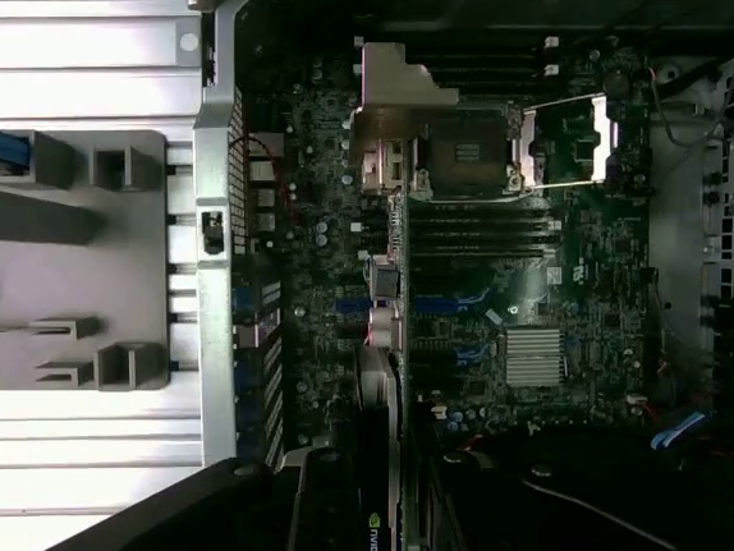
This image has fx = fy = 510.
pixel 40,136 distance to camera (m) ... 0.353
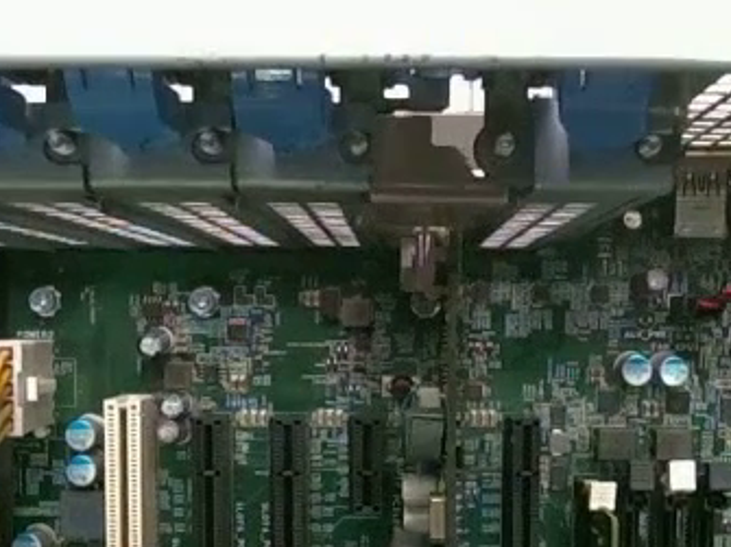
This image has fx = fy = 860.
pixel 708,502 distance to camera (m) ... 0.208
